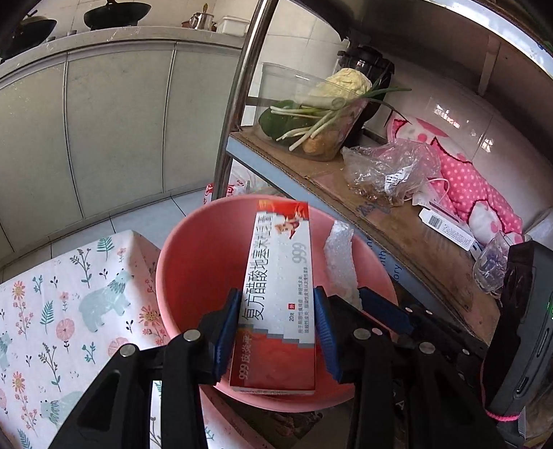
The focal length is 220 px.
Query: Find the depth of the spot at pixel [233, 248]. No need to be exact.
Result: Approximately 0.26 m.
Query: Which has the lower depth value, the crumpled plastic bag at [391, 169] or the spot at pixel [144, 95]?
Result: Closer: the crumpled plastic bag at [391, 169]
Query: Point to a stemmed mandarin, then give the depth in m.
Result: I'd need a view that shows the stemmed mandarin, and this one doesn't.
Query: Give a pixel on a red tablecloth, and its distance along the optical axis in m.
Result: The camera can't see the red tablecloth from here.
Query: Is the spot at pixel [167, 76] further away from the camera than the spot at pixel [363, 66]?
Result: yes
